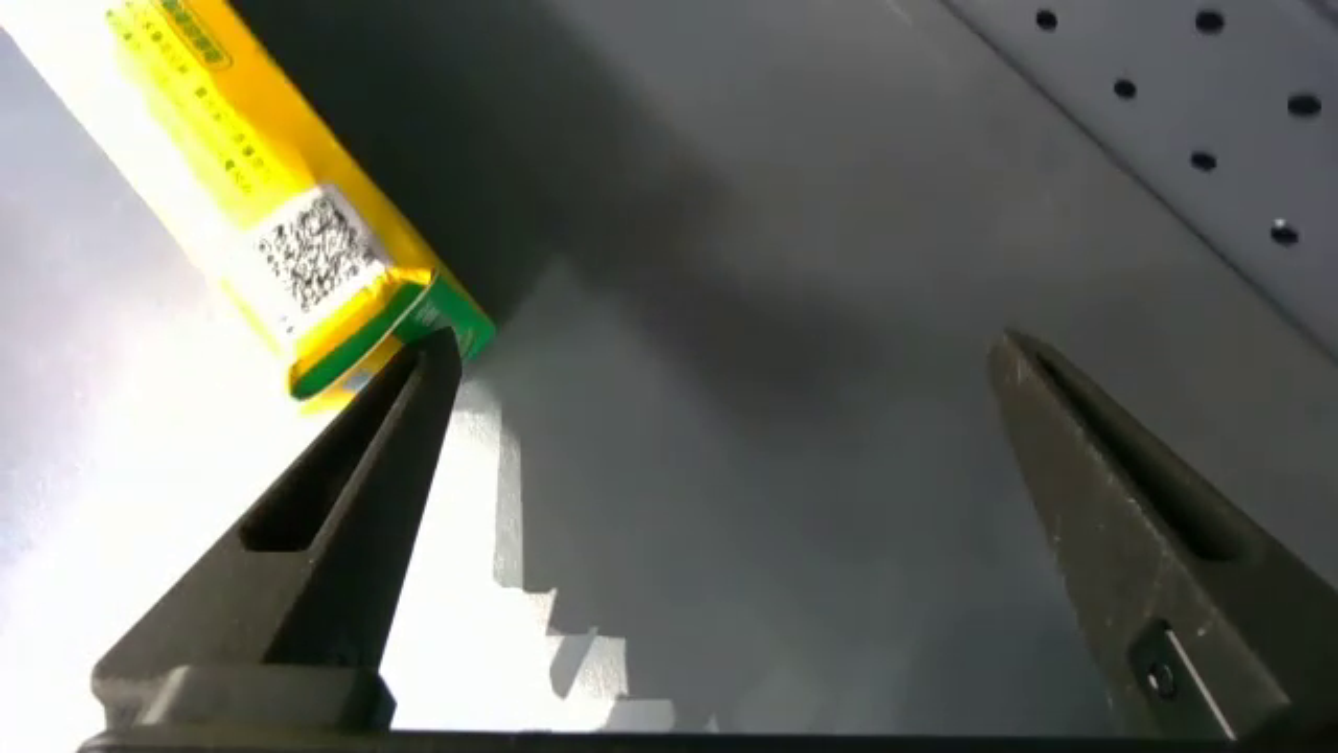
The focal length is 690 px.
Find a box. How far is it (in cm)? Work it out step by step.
Position in the image: (254, 199)
Endpoints: (172, 233), (316, 113)
Size in the image = sqrt((316 - 172)**2 + (233 - 113)**2) = 187 px
Real size ~ 3.3 cm
Depth = focal length * real size / size in the image = 690 * 3.3 / 187 = 12.2 cm
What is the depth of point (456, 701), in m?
0.15
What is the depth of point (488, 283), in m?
0.16
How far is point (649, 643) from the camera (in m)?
0.15
